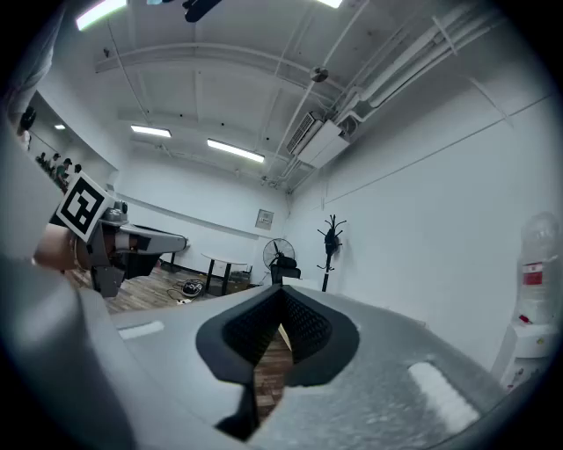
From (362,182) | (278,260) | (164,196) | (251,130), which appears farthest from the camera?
(164,196)

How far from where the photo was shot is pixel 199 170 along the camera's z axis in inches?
123.23

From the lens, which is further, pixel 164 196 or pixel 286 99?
pixel 164 196

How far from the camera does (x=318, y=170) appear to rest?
279.4 cm

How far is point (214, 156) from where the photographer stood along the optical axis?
297.8cm

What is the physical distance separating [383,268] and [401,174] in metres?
0.949

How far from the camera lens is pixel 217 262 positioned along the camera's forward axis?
10.411 ft

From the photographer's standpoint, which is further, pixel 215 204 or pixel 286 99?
pixel 215 204

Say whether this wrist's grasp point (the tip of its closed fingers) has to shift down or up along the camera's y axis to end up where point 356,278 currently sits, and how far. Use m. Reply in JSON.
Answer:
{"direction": "down", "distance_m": 0.573}

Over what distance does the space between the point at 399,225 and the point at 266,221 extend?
10.022 ft

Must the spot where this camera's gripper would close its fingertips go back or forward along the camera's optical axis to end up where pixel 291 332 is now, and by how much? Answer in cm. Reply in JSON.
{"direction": "back", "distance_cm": 2.1}

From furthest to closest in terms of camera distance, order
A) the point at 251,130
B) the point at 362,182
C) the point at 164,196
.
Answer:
the point at 164,196 → the point at 251,130 → the point at 362,182

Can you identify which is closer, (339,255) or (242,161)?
(339,255)

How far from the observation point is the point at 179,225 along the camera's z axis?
286.6 cm

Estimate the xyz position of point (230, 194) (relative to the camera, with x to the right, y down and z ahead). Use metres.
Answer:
(-1.358, -0.712, 3.373)

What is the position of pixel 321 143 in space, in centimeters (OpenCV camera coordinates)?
(60.2, -118.6, 181.6)

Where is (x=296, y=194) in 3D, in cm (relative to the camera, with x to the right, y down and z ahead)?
(40.6, -77.6, 379.7)

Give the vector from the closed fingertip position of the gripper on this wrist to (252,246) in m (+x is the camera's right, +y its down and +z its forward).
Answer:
(-0.765, 0.617, 3.344)

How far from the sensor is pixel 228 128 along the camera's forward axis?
2335mm

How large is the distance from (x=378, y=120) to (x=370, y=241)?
1.697m

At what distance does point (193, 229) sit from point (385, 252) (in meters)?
3.730

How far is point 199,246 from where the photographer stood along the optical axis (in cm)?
298.7

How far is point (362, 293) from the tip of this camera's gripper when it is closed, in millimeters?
1500

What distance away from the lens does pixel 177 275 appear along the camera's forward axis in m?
2.481

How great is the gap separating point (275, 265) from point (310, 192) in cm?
182.6

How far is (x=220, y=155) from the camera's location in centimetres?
293.6

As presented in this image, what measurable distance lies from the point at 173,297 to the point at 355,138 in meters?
3.881
